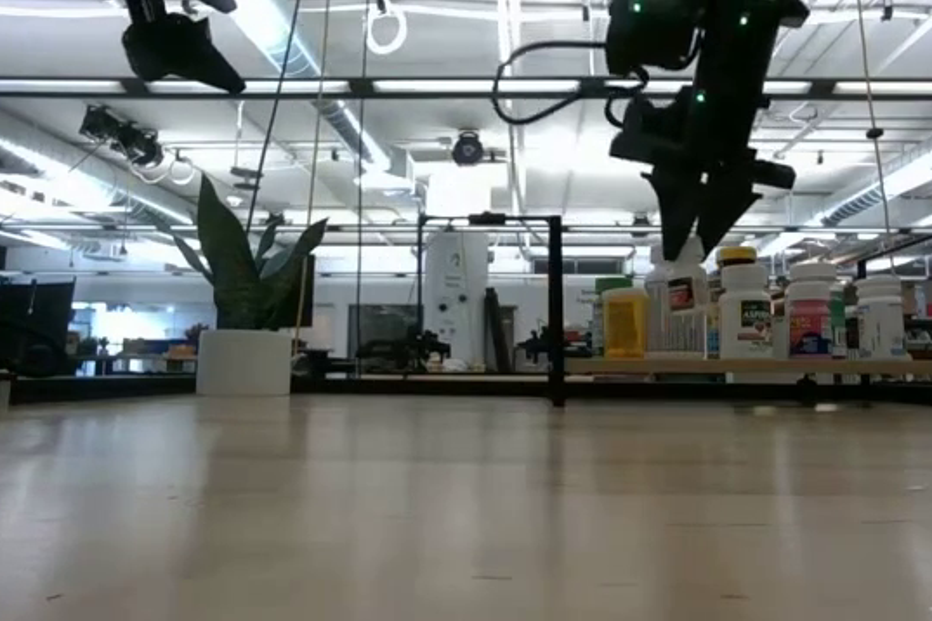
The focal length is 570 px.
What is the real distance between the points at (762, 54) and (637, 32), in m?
0.099
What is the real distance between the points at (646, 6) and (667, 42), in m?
0.033
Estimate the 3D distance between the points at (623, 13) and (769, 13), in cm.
11.0
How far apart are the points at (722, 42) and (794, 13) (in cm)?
5.5
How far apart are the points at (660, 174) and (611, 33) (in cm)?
12.1
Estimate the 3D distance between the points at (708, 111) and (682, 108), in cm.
3.5
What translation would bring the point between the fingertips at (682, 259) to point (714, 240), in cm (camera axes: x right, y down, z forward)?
2.6, -1.6, -0.7
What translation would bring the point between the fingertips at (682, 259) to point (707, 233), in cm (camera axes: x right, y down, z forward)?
2.2, -2.3, 0.0
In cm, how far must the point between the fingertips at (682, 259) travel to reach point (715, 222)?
4.3
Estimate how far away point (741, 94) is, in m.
0.442
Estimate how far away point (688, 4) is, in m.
0.443
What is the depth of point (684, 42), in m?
0.458
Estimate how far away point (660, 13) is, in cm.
44.7
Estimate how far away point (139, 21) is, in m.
0.415
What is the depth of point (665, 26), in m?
0.447
